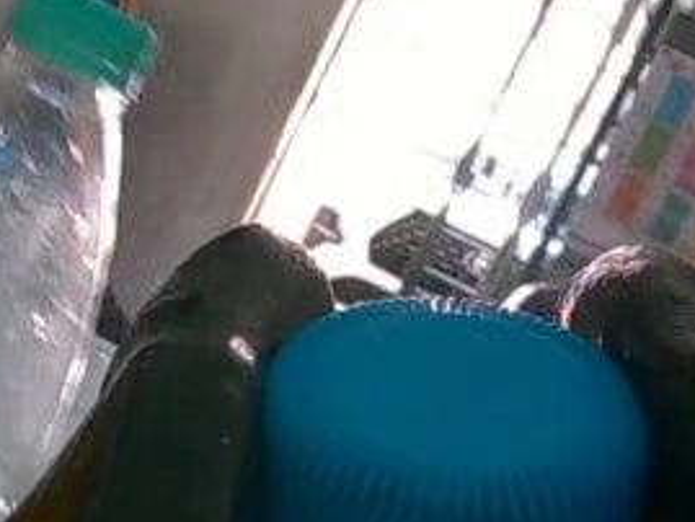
Checking: how far is the cap seen at [453, 471] from my camera right now? Tell me briefly.
Roughly 0.071m from the viewpoint.
At what distance from the camera does the surface at [89, 164] appear? Tell me briefly.
The depth is 0.217m.
Estimate the distance from the camera to the surface at [86, 453]. Tell me briefly.
That's 0.067m.
